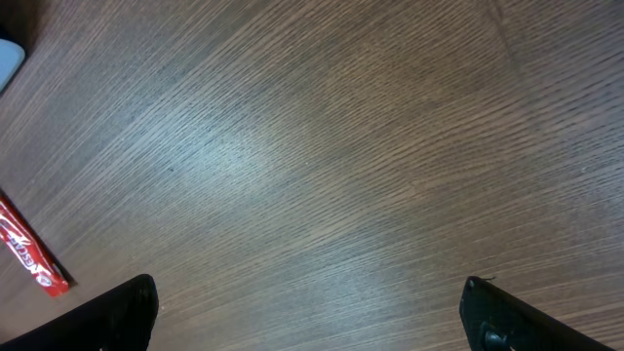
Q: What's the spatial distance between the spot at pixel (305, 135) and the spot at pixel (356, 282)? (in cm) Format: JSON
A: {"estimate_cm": 12.0}
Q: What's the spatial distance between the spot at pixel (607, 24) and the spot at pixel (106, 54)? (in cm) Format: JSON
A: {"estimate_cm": 29.3}
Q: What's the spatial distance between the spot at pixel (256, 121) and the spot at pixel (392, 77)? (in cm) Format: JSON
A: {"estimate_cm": 9.0}
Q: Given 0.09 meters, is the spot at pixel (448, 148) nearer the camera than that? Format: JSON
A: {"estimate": false}
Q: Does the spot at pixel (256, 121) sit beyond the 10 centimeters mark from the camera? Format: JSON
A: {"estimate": true}
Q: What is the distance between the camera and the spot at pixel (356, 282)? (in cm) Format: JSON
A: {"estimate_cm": 24.1}
